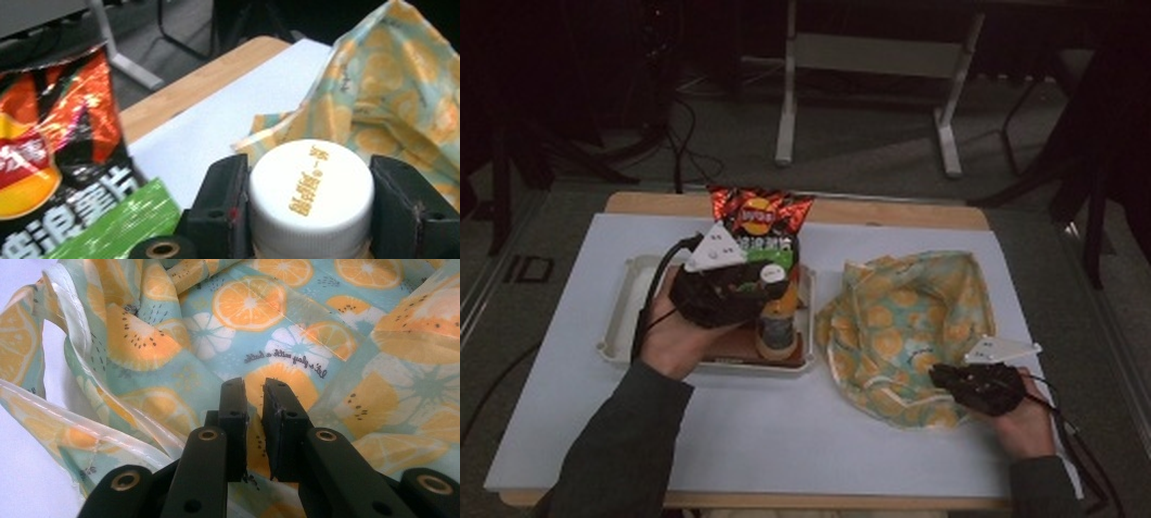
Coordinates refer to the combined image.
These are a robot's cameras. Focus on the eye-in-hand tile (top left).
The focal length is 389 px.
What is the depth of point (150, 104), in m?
0.53
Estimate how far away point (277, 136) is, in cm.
32.0
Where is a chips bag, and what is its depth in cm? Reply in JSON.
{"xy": [11, 194], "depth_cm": 19.7}
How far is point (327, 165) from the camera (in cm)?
9.9
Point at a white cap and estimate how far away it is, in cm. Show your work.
Position in the image: (309, 197)
Opposite edges: (251, 207), (372, 207)
Size in pixels = 372 - 251 = 121 px
Real size ≈ 2.8 cm
Depth = focal length · real size / size in pixels = 389 · 2.8 / 121 = 9.0 cm
